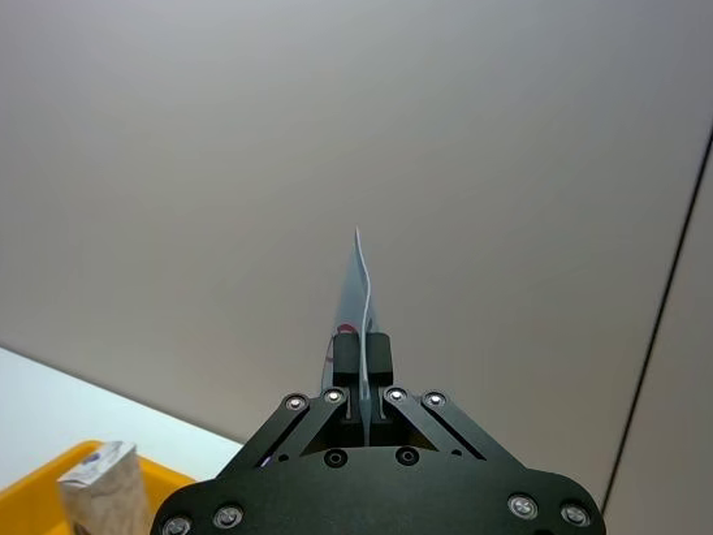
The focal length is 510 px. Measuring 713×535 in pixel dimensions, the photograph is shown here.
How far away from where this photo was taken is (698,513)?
0.44 m

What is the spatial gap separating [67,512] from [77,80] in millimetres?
482

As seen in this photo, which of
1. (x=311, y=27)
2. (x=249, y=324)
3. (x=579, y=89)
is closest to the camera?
(x=579, y=89)

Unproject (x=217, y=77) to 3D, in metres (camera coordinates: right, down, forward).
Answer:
(-0.144, -0.197, 0.530)

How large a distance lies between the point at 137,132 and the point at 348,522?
1.915ft

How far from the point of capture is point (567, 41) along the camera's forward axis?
40.4cm

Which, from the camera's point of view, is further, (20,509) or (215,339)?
(215,339)

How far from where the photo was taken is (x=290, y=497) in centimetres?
10.5

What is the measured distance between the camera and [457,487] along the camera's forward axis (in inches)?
4.22

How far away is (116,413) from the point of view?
65.2cm

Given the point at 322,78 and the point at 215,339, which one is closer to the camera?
the point at 322,78

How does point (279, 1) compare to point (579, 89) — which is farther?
point (279, 1)

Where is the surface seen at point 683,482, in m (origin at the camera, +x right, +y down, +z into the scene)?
(0.281, 0.185, 0.437)

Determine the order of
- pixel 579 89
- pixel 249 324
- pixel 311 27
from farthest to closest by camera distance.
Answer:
pixel 249 324, pixel 311 27, pixel 579 89

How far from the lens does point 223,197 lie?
0.55 m

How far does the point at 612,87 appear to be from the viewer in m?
0.40

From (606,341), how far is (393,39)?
1.047 feet

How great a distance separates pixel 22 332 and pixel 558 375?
746mm

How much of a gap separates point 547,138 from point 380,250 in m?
0.17

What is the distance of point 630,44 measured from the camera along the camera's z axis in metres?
0.39

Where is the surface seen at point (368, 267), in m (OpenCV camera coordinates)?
(0.012, 0.000, 0.504)

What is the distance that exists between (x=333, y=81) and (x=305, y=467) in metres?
0.43

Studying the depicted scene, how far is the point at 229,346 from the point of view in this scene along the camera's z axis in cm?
59.9
